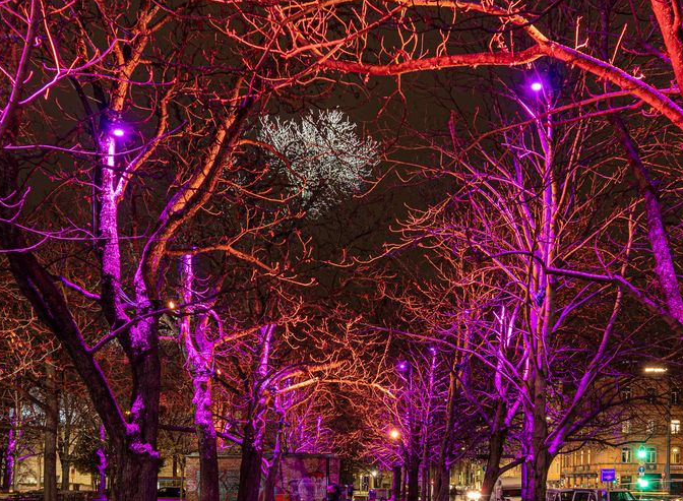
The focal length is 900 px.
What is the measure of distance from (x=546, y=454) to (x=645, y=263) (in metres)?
6.71

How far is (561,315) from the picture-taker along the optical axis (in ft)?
63.2

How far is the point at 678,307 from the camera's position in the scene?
9.16 metres

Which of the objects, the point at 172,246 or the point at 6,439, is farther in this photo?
the point at 6,439

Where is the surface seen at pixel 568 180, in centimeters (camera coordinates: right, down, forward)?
(496, -153, 1964)

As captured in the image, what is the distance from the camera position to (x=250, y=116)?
1711 cm

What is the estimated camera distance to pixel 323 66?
26.6ft

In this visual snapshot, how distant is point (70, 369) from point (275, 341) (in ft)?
26.4

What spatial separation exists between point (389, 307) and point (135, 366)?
944 inches

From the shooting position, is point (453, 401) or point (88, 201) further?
point (453, 401)

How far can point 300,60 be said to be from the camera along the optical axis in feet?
43.9

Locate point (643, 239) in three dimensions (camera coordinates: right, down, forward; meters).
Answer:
(6.44, -0.24, 19.18)

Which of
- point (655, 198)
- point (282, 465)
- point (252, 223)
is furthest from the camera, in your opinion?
point (282, 465)

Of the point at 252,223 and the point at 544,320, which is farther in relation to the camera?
the point at 252,223

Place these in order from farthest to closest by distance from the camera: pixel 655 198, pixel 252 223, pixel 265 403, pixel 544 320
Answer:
pixel 265 403
pixel 252 223
pixel 544 320
pixel 655 198

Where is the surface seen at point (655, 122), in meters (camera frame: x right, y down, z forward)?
(6.26, -2.56, 17.98)

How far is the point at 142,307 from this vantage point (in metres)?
17.5

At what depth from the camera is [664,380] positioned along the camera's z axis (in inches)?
1509

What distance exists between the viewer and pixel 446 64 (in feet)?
25.7

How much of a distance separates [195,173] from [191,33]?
2.88 m

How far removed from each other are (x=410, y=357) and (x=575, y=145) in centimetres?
2399

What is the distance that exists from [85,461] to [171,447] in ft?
26.3

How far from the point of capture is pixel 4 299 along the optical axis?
3382cm
